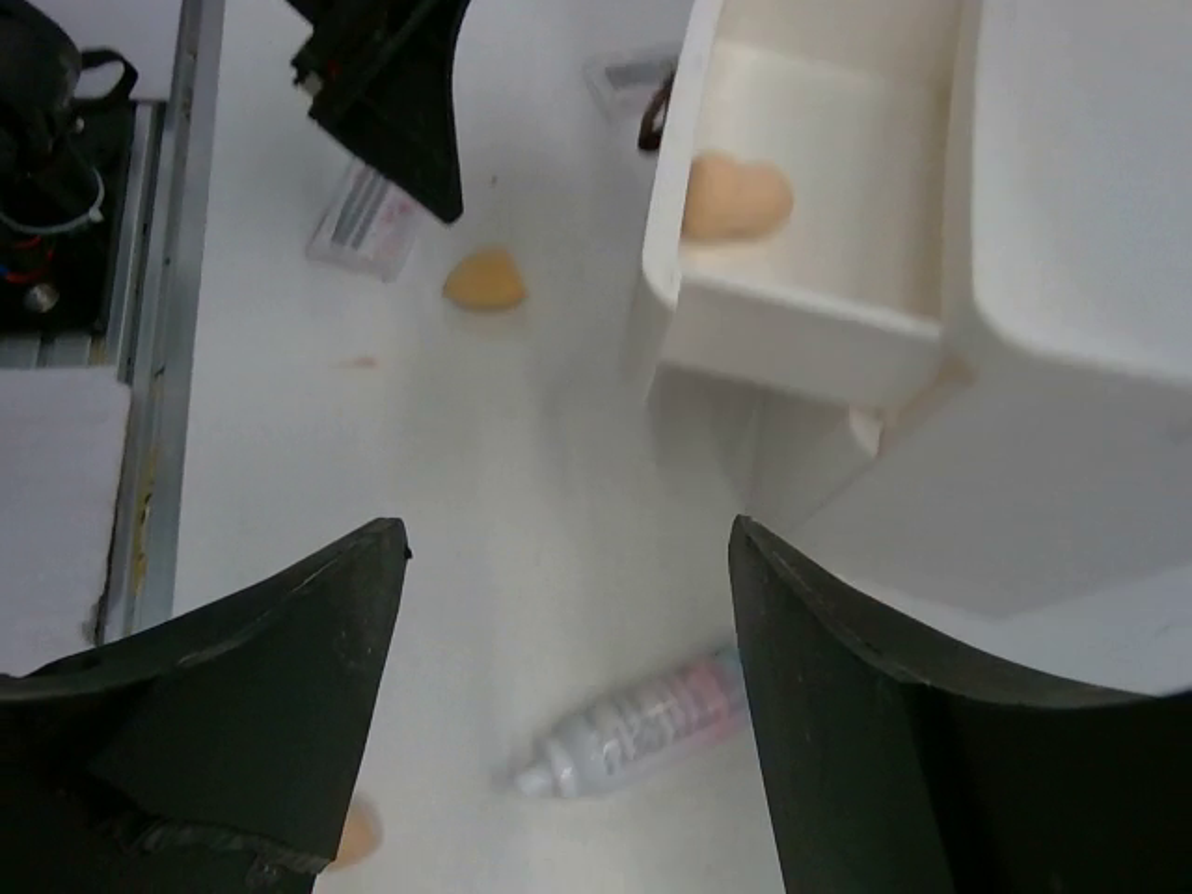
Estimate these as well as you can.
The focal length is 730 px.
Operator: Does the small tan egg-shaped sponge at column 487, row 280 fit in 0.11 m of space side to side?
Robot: yes
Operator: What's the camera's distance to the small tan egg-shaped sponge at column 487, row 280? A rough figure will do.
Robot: 52 cm
